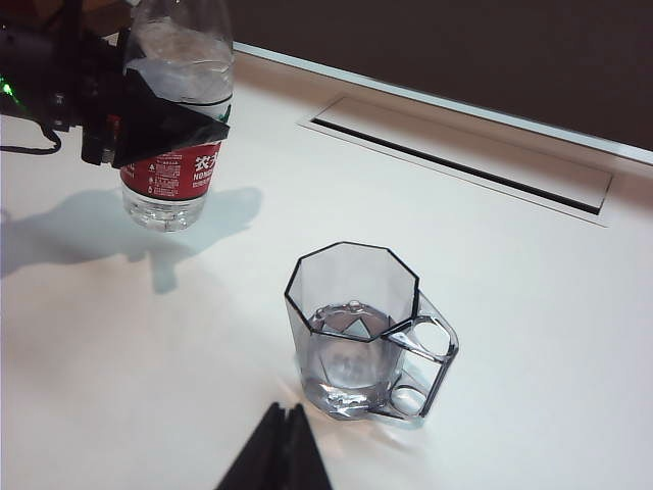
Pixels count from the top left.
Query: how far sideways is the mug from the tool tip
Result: Right by 2.3 cm.
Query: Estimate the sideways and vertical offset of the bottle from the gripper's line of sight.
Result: Left by 9.4 cm / up by 3.1 cm.
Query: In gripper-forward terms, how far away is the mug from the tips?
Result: 19.5 cm.
